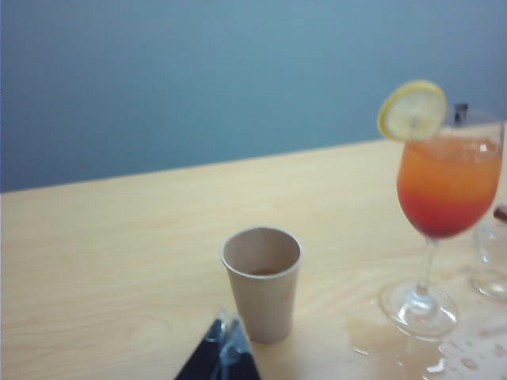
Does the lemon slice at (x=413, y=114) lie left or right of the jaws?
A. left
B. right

B.

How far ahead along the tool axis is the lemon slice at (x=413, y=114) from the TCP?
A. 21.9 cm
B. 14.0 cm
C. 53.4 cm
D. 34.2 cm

A.

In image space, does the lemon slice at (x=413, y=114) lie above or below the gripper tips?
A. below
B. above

B.

